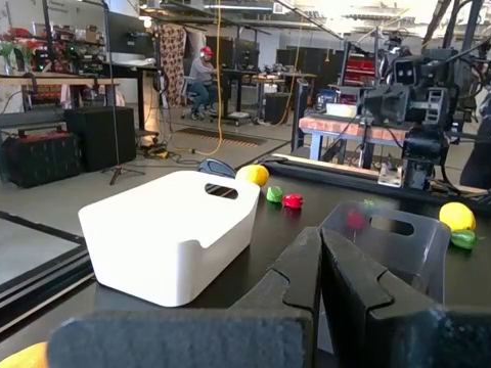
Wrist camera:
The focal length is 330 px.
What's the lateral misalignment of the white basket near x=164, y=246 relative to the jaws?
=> Left by 131 mm
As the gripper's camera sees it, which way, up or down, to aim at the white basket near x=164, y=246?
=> Down
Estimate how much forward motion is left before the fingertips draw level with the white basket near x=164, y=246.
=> Roughly 174 mm
